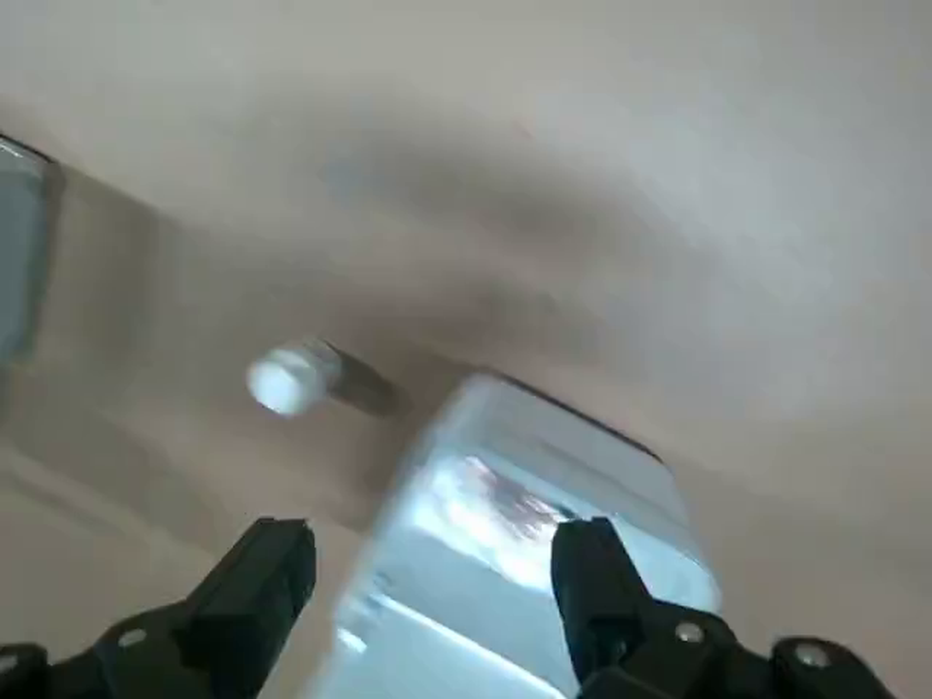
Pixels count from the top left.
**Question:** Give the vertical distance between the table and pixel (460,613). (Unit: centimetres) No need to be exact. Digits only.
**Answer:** 7

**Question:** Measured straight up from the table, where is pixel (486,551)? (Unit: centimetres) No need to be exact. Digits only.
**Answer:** 2

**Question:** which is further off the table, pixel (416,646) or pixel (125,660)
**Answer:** pixel (125,660)

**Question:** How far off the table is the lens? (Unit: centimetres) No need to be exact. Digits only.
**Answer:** 34

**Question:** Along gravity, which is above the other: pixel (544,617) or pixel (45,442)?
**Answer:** pixel (544,617)

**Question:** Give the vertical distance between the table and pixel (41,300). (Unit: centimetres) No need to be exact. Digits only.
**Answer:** 0

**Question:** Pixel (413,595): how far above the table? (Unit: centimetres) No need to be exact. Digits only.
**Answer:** 8

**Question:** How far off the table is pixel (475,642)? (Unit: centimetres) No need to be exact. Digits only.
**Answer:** 9

